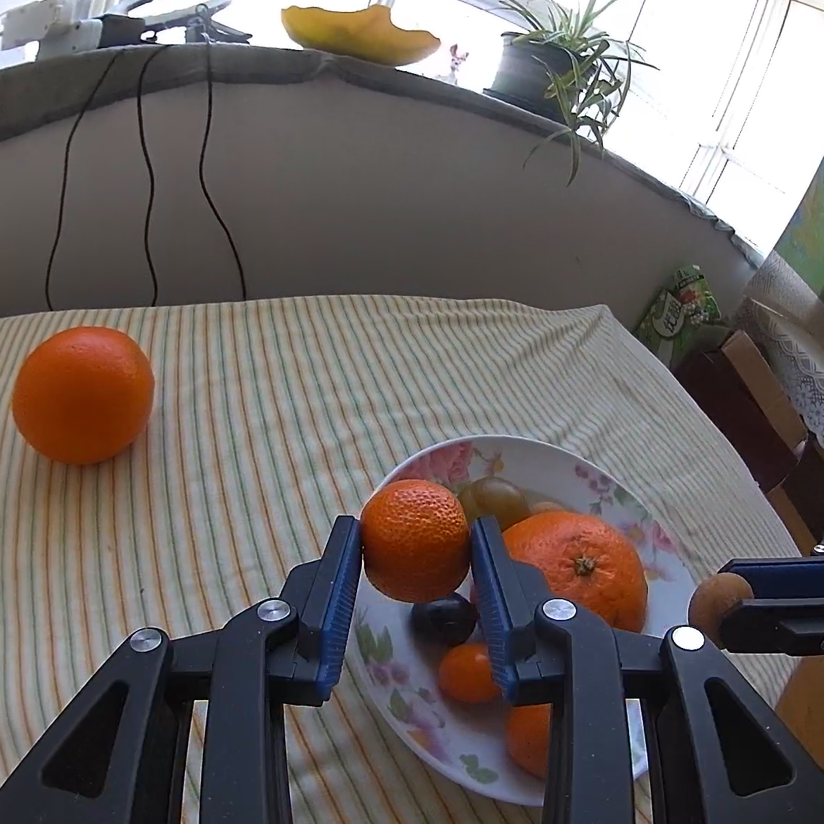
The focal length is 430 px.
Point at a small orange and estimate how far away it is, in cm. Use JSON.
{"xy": [415, 528], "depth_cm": 10.5}
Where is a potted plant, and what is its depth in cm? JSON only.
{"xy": [563, 70], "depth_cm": 34.7}
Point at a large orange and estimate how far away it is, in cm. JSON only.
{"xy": [86, 385], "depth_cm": 14.4}
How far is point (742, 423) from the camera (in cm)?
65.4
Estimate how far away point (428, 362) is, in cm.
30.6
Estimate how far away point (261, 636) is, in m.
0.067
